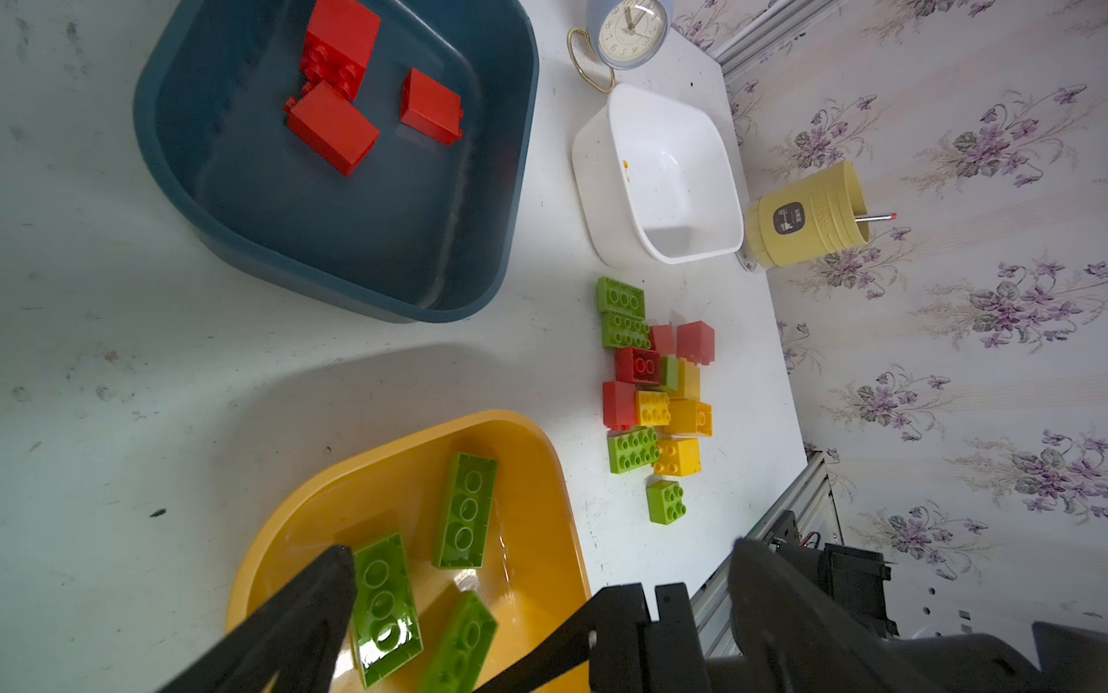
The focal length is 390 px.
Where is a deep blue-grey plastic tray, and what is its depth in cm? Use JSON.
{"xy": [390, 241], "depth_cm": 25.7}
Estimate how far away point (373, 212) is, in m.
0.253
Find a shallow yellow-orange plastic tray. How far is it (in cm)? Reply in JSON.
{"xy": [375, 496], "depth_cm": 22.9}
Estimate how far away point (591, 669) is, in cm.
15.5
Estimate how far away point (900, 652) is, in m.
0.147
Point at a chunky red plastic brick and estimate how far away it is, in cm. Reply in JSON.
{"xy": [344, 25], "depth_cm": 22.7}
